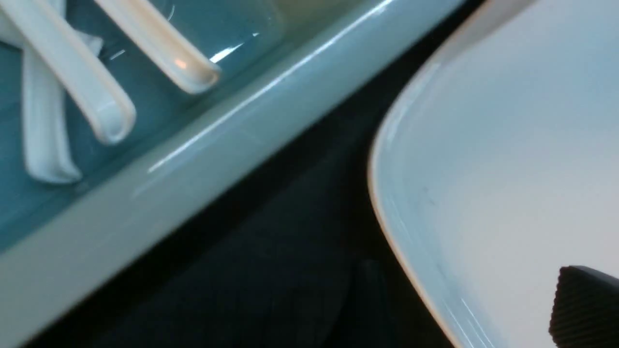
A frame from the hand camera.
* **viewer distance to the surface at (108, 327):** 15 centimeters.
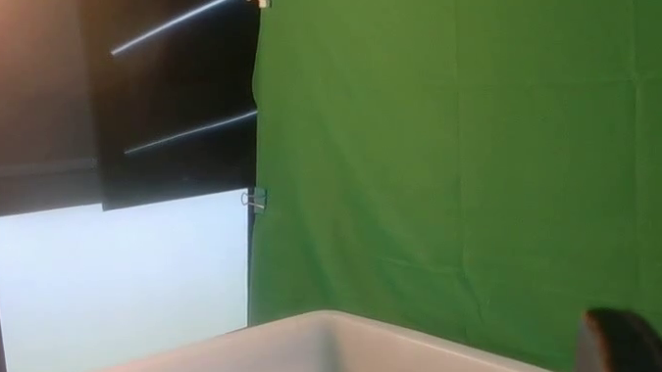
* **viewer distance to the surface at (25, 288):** 172 centimeters.
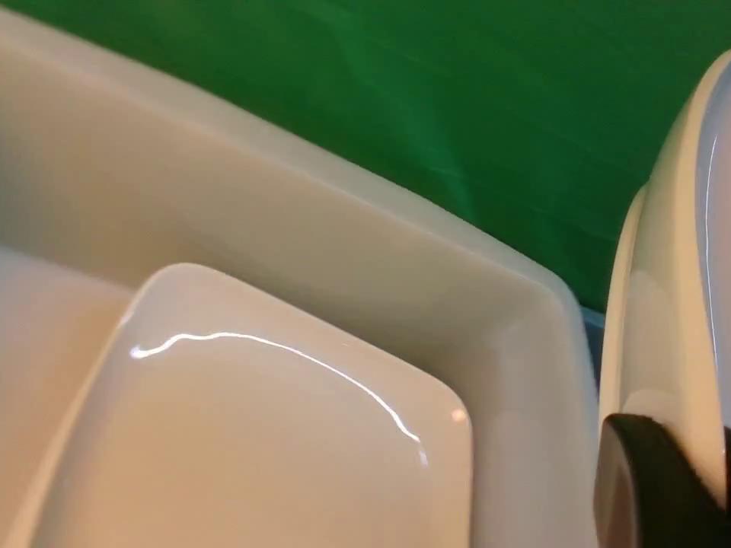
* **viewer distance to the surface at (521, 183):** 41 centimeters.
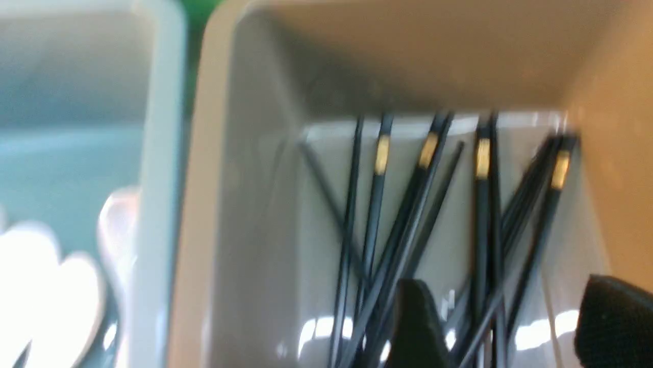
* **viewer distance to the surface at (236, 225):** 19 centimeters.
